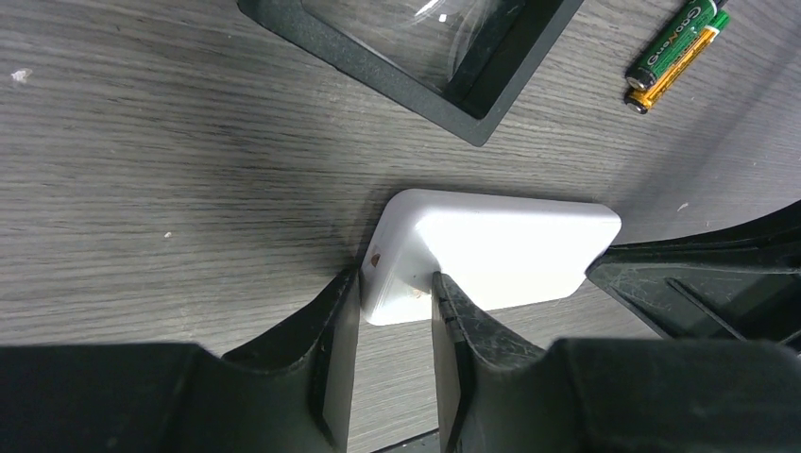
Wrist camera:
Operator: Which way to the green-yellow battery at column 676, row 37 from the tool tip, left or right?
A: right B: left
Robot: A: right
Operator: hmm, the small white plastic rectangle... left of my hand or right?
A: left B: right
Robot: B: right
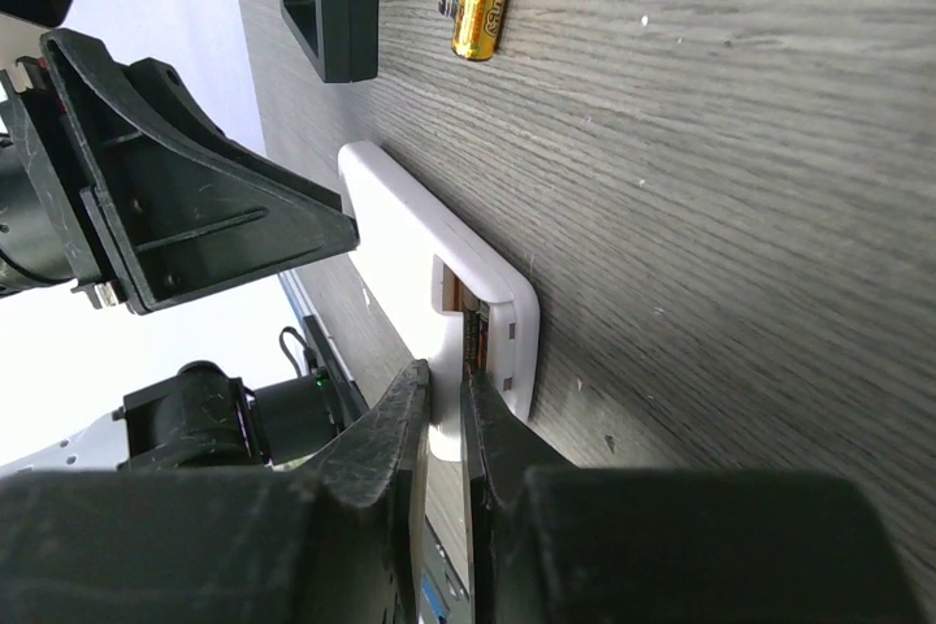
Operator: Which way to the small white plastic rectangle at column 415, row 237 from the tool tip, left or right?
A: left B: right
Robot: A: left
